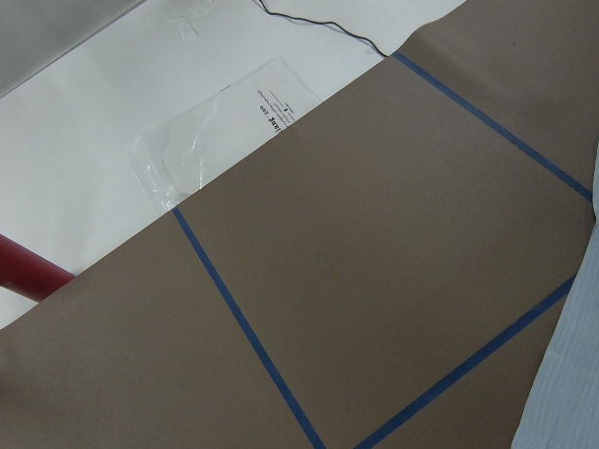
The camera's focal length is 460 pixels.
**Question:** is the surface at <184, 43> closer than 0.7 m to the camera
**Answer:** No

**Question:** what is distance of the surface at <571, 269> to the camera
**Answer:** 0.484 m

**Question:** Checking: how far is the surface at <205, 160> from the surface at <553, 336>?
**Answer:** 0.609 m

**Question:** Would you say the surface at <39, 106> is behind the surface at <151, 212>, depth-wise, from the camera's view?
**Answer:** Yes

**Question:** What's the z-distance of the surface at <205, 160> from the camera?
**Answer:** 0.830 m

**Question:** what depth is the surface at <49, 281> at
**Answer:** 0.703 m

